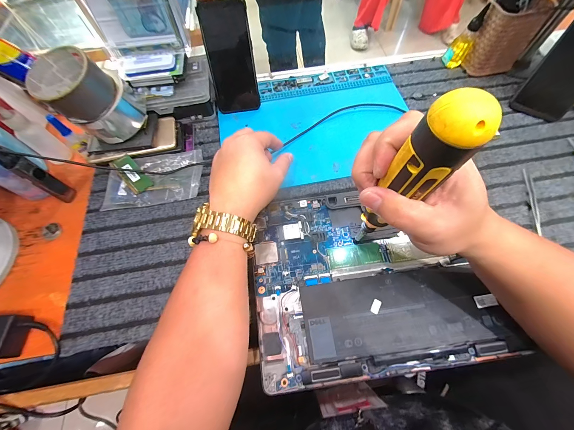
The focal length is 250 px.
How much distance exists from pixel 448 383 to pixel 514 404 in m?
0.097

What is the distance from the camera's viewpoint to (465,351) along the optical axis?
11.03 inches

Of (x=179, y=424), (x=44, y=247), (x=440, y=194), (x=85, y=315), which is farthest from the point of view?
(x=44, y=247)

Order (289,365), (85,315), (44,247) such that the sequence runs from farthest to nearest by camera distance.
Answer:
(44,247) → (85,315) → (289,365)

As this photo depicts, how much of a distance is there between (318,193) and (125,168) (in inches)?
11.91

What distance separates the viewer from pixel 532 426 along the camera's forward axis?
39.9cm

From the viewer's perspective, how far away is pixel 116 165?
386mm

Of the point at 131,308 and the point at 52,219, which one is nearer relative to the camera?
the point at 131,308

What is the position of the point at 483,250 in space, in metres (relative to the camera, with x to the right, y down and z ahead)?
(0.167, 0.030, 0.210)

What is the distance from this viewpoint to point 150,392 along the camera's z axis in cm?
22.1

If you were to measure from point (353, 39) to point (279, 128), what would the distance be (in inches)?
76.33

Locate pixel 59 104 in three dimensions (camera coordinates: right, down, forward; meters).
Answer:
(-0.288, -0.140, 0.313)

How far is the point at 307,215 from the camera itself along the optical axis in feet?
1.158

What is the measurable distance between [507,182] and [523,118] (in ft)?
0.516

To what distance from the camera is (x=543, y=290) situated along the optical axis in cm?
21.2

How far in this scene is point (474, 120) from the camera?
12.1 cm

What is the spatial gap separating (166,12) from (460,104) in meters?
0.423

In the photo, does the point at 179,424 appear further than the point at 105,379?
No

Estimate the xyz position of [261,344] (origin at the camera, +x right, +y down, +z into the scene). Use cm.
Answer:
(-3.0, 15.2, 29.1)

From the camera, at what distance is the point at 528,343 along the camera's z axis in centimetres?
27.6

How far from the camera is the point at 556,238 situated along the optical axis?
1.134ft

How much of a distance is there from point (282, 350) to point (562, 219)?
17.27 inches

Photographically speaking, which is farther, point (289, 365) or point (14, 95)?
point (14, 95)
